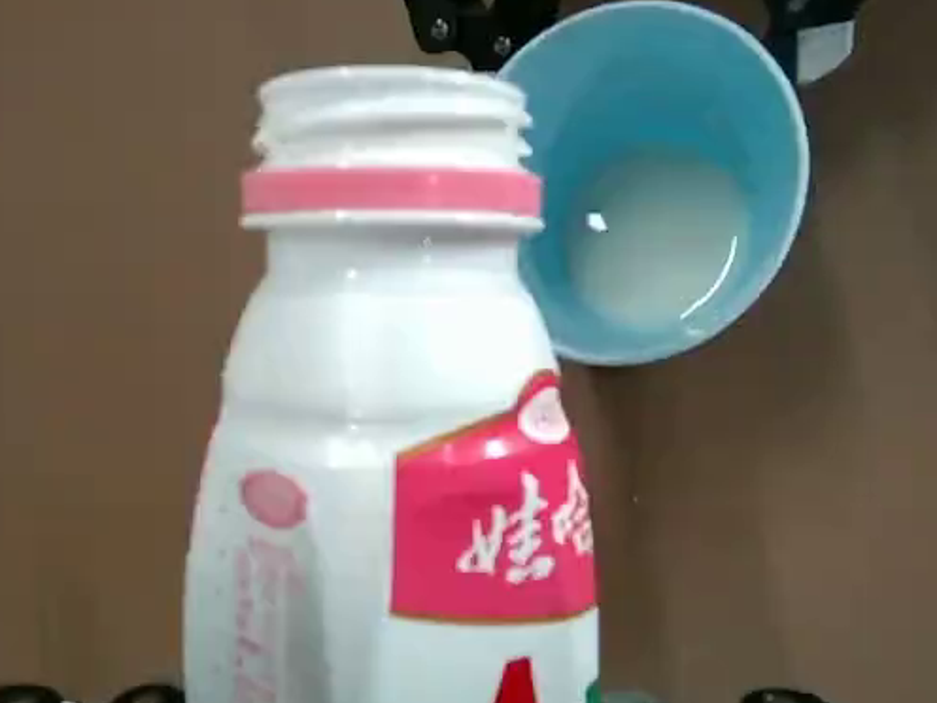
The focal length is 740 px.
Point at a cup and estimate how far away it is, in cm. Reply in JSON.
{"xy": [662, 206], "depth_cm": 22.5}
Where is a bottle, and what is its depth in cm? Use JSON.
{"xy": [388, 499], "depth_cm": 8.3}
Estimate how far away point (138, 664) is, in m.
0.31
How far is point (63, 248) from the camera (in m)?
0.33
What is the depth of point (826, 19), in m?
0.17
